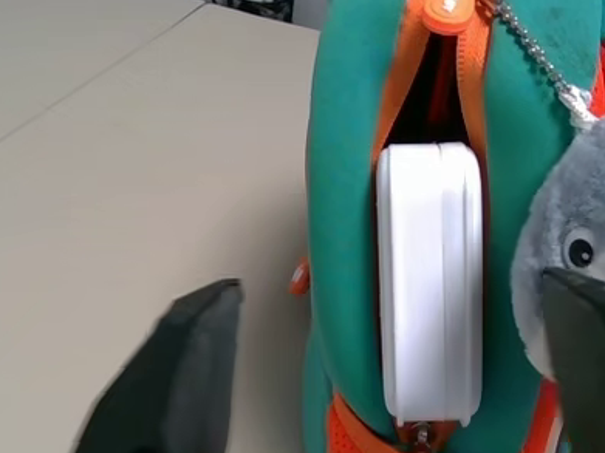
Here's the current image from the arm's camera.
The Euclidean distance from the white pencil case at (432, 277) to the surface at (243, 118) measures 44.1 centimetres.
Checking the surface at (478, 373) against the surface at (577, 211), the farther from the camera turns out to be the surface at (478, 373).
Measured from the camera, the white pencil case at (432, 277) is 16.7 centimetres away.
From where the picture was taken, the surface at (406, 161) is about 16.6 centimetres away.
